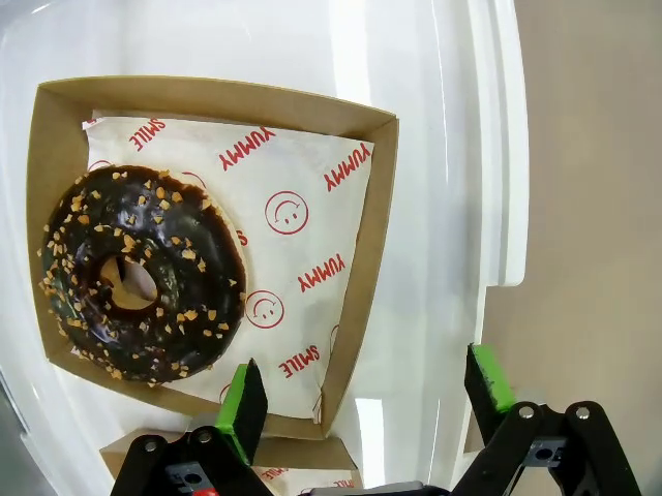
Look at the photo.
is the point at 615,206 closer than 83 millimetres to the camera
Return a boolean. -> false
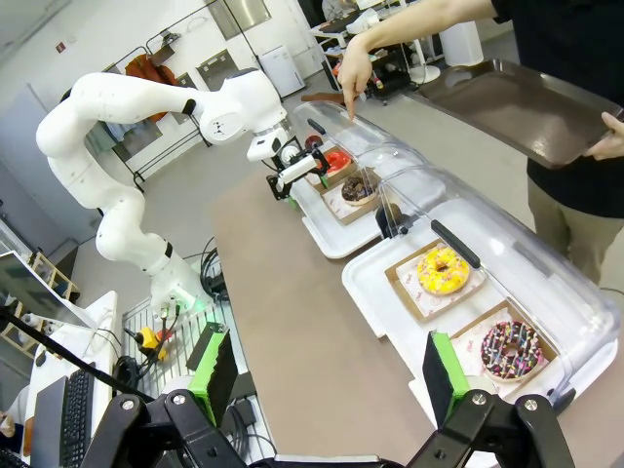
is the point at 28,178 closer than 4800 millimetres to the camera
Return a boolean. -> true
